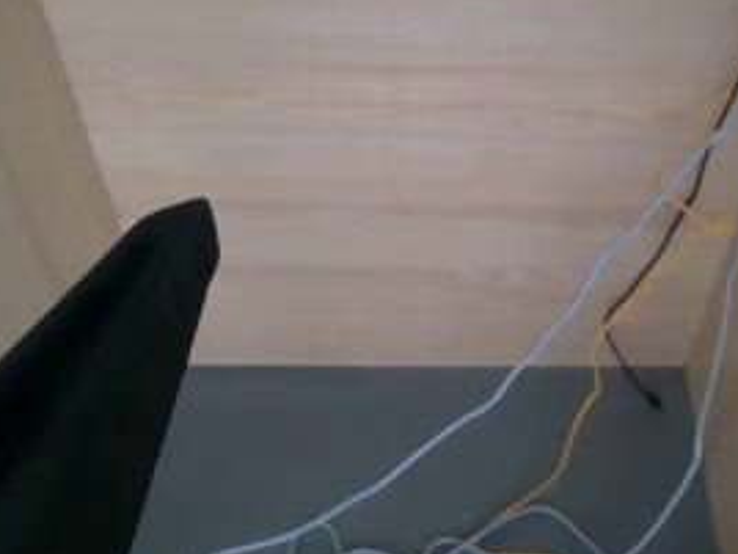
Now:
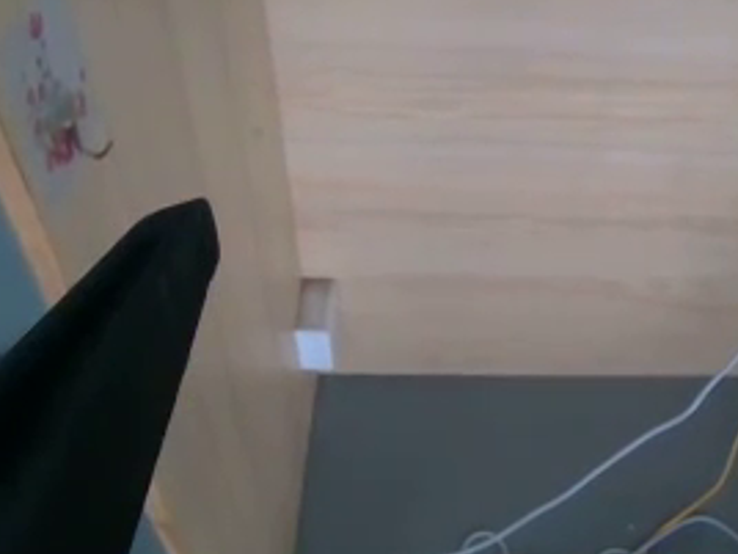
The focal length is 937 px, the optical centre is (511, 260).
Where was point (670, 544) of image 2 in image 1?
[503, 533]
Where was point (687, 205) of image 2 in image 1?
[501, 192]
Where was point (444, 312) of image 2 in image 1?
[283, 301]
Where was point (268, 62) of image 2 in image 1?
[43, 49]
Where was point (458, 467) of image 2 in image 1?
[299, 455]
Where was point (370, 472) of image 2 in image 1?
[210, 460]
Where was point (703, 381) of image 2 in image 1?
[557, 372]
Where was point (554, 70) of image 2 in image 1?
[336, 56]
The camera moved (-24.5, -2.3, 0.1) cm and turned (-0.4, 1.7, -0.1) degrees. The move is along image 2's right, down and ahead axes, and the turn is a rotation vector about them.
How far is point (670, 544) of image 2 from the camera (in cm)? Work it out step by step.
Same point in image 1: (503, 533)
Lens distortion: small
Without the rotation = (503, 533) rotated by (0.4, -1.7, 0.1) degrees = (475, 526)
Shift in x = 475 - 670 = -195 px
Pixels from centre = 475 - 511 = -36 px
Depth = (focal length × move right - pixels from centre × move ahead) / shift = (937 × (-24.5) - (-36) × 0.1) / (-195) = (-22956.5 - (-3.6)) / (-195) = -22952.9 / (-195) = 117.7 cm
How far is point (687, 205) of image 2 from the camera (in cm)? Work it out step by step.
Same point in image 1: (501, 192)
Lens distortion: small
Without the rotation = (501, 192) rotated by (0.4, -1.7, 0.1) degrees = (473, 185)
Shift in x = 473 - 687 = -214 px
Pixels from centre = 473 - 511 = -38 px
Depth = (focal length × move right - pixels from centre × move ahead) / shift = (937 × (-24.5) - (-38) × 0.1) / (-214) = (-22956.5 - (-3.8)) / (-214) = -22952.7 / (-214) = 107.3 cm
